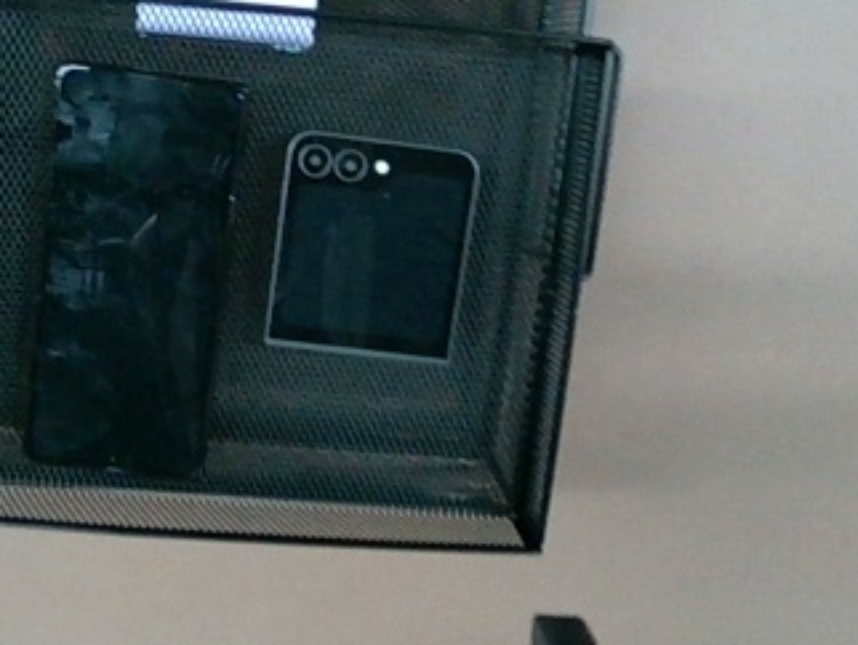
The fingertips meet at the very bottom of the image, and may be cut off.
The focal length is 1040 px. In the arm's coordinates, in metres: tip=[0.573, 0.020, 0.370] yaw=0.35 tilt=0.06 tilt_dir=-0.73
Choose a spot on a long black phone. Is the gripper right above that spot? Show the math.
Long black phone: pixel (131, 270)
Going straight down, the gripper lands at: (253, 309)
Gap right in the picture ≈ -0.046 m
Gap up in the picture ≈ 0.019 m
Picture right, in the arm's axes = (cos(yaw), sin(yaw)) = (cos(0.35), sin(0.35)) = (0.939, 0.343)
Picture up, in the arm's axes = (-sin(yaw), cos(yaw)) = (-0.343, 0.939)
Move = gap right × picture right + gap up × picture up = -0.046 × (0.939, 0.343) + 0.019 × (-0.343, 0.939) = (-0.050, 0.002) m
Target = tip + move = (0.573, 0.020) + (-0.050, 0.002) = (0.523, 0.022) m
Length of the move = √((-0.050)² + 0.002²) = 0.050 m
Lined up (within 0.02 m)? 0.050 ≥ 0.02, so no
